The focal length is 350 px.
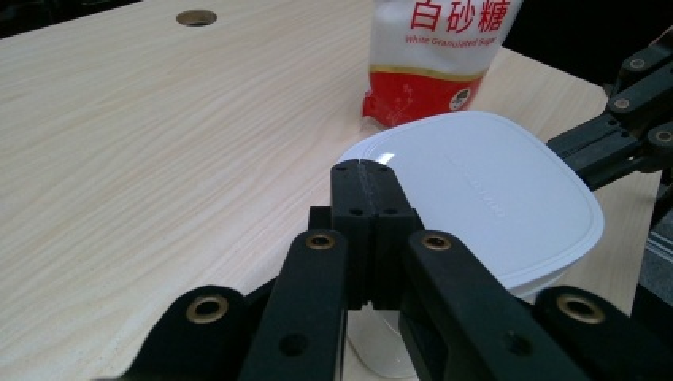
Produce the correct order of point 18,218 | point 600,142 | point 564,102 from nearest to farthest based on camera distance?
point 600,142
point 18,218
point 564,102

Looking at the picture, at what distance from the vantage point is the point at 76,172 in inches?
10.16

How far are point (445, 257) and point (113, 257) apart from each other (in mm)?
223

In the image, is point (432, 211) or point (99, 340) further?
point (99, 340)

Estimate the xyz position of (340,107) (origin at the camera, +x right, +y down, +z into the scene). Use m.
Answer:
(0.004, -0.083, 0.340)

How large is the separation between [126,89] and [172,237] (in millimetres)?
183

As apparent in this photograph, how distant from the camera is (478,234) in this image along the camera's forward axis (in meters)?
0.105

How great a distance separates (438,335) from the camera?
0.233 ft

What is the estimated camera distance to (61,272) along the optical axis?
20.9cm

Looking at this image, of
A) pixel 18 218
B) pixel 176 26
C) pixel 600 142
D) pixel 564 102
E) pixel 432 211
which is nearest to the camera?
pixel 432 211

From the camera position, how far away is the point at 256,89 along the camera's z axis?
344 mm

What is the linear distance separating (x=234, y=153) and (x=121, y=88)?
14.3 cm

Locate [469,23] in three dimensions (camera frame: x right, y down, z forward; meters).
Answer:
(0.094, -0.119, 0.243)

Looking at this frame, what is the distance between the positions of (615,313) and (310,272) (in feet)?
0.173

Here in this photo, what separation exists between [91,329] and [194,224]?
82mm

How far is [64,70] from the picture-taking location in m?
0.336

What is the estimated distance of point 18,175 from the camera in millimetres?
251

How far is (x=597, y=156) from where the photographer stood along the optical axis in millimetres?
137

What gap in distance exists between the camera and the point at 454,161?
13.0 cm

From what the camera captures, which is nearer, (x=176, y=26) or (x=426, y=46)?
(x=426, y=46)

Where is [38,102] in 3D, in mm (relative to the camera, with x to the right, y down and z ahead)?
(-264, -79, 303)

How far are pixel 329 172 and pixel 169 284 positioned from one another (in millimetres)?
141

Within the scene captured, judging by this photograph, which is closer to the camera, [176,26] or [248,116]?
[248,116]
